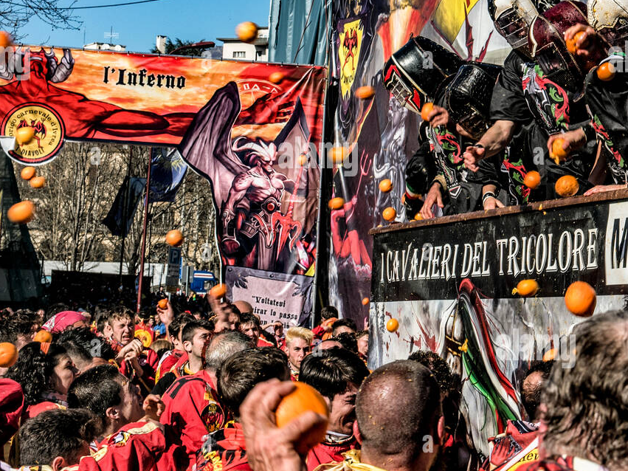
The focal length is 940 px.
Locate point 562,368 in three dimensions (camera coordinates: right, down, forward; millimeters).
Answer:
(571, 303, 2171)

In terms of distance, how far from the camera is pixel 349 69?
55.8ft

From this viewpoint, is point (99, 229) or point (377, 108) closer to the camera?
point (377, 108)

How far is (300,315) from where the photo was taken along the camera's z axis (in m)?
16.0

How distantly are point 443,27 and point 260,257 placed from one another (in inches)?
193

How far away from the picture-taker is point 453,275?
608cm

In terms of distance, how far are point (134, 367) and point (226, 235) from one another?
8.60m

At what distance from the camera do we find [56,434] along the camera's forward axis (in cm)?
414

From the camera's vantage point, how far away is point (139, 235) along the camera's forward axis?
46.4m

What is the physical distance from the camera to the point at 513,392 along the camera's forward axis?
17.1 feet

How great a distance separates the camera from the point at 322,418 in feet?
7.46

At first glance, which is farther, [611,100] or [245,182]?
[245,182]

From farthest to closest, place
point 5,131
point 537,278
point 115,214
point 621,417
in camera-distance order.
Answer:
point 115,214, point 5,131, point 537,278, point 621,417

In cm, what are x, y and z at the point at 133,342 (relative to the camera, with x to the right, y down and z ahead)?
(-148, 88, 775)

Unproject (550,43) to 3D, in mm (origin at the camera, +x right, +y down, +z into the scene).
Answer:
(2222, -1801, 8759)

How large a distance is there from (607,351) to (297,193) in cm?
1440

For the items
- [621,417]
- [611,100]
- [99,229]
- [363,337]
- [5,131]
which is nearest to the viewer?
[621,417]

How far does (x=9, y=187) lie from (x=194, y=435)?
3777cm

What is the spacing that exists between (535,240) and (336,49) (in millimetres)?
12799

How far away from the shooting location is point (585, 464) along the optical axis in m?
2.03

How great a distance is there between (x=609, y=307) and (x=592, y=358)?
2664 millimetres

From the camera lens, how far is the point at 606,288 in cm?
462

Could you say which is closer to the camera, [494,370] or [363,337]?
[494,370]
